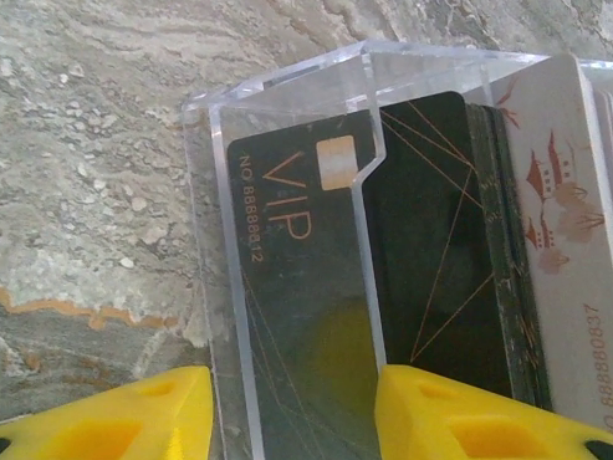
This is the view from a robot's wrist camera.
Looking at this photo, would you say the spot at (541, 195) is nearer to the camera than the spot at (210, 146)? yes
Range to the spot at (51, 371)? No need to be exact. Write numbers in words. ninety-five millimetres
Say the depth of the spot at (404, 346). No need to be exact. Write numbers in words. one hundred three millimetres
Say how far the spot at (404, 346) is from the spot at (526, 367). No need to be exact. Write numbers in words. twenty-three millimetres
how far away is the spot at (197, 327) from the camera in this shot
No need to be exact. Write numbers in words. one hundred sixteen millimetres
The spot at (51, 371) to the spot at (78, 70), how far? No need to be exact. Write numbers in words. sixty-four millimetres
